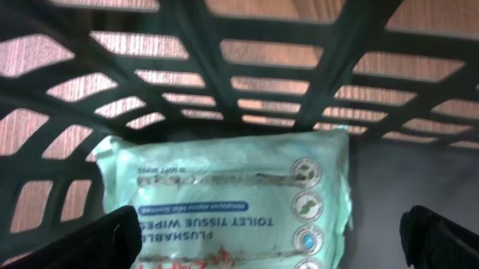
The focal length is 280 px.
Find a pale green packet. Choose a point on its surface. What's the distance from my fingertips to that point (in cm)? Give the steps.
Where the fingertips would meet: pixel (272, 221), depth ≈ 9.5 cm
Pale green packet: pixel (241, 199), depth ≈ 12.6 cm
Forward = object depth - fingertip depth = 12.6 - 9.5 = 3.1 cm
Right of the fingertips ≈ -1.4 cm
Down from the fingertips ≈ 0.1 cm
Distance = sqrt(forward^2 + right^2 + down^2) = sqrt(3.1^2 + (-1.4)^2 + 0.1^2) = 3.4 cm
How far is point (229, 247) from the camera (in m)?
0.124
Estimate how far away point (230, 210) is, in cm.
12.5
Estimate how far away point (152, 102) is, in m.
0.124
